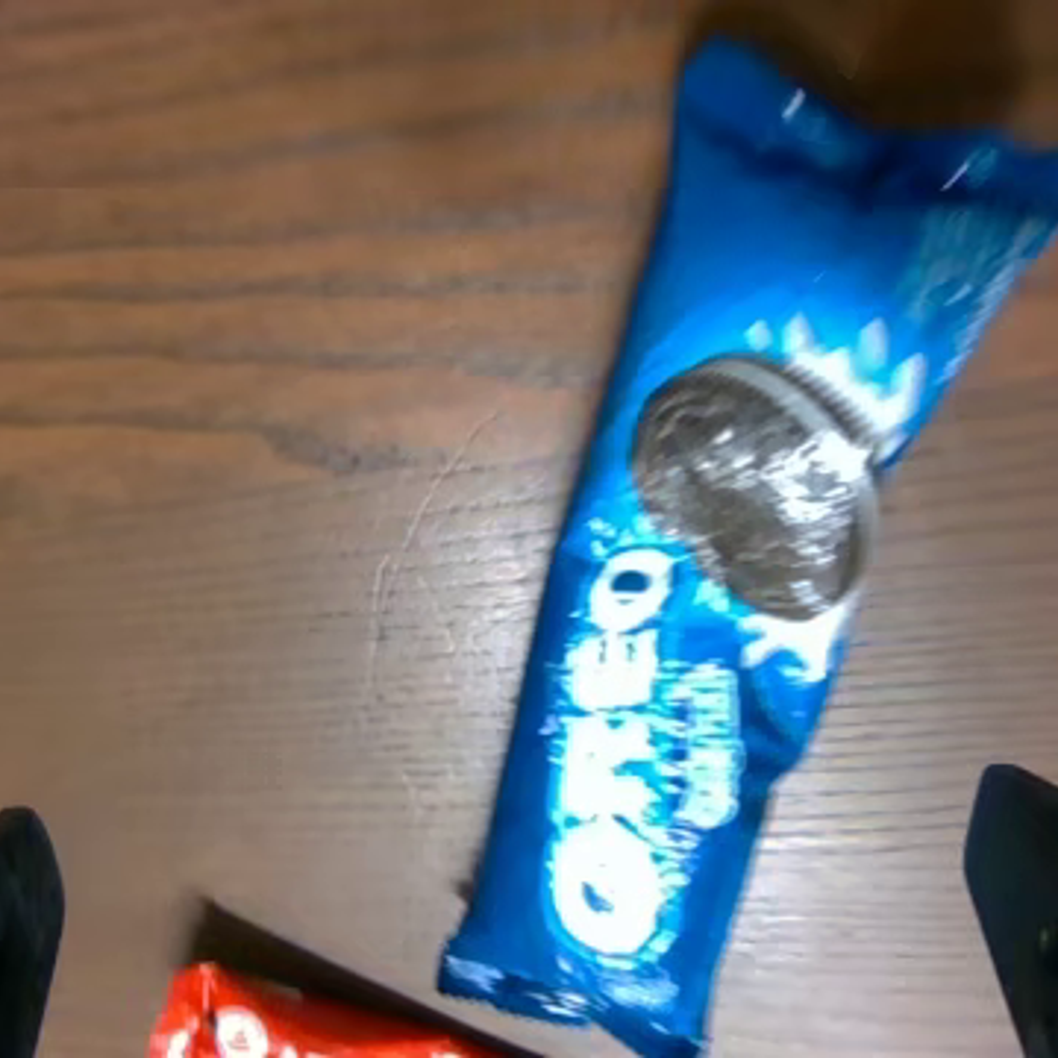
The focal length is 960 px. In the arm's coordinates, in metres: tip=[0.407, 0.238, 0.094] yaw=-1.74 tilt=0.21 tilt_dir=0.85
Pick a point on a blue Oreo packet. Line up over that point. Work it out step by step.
Blue Oreo packet: at (853, 236)
Spot straight below the gripper: (573, 575)
Error right in the image ≈ 0.041 m
Error up in the image ≈ 0.059 m
Image right, in the arm's axes = (cos(yaw), sin(yaw)) = (cos(-1.74), sin(-1.74)) = (-0.168, -0.986)
Image up, in the arm's axes = (-sin(yaw), cos(yaw)) = (0.986, -0.168)
Move = error right * image right + error up * image up = 0.041 * (-0.168, -0.986) + 0.059 * (0.986, -0.168) = (0.051, -0.050) m
Target = tip + move = (0.407, 0.238) + (0.051, -0.050) = (0.458, 0.188) m
Length of the move = sqrt(0.051^2 + (-0.050)^2) = 0.071 m
Lined up before moving (within 0.02 m)? 0.071 >= 0.02, so no
